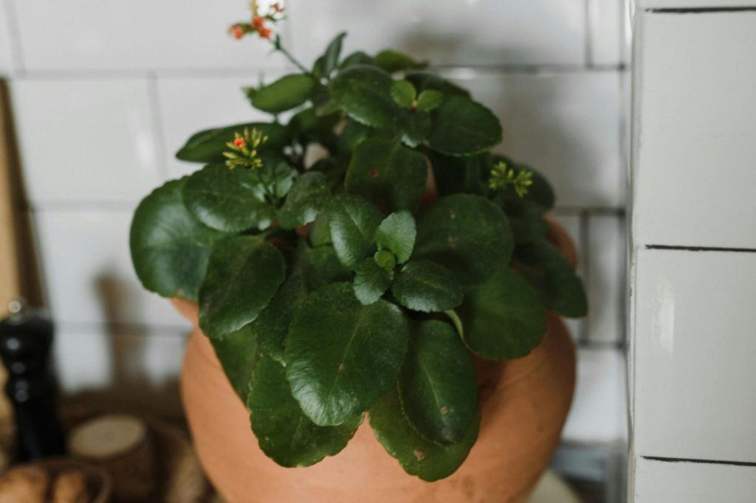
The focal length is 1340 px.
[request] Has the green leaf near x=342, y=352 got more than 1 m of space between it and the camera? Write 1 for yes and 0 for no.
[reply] 0
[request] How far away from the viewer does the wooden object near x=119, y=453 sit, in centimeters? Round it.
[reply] It's 100 cm away.
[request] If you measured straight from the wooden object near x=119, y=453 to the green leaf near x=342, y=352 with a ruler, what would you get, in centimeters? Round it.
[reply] It comes to 34 cm.
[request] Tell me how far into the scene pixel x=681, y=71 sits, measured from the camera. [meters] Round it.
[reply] 0.69 m.
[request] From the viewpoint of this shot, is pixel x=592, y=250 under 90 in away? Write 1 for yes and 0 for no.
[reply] 1
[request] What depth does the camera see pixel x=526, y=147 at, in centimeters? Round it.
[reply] It's 99 cm away.
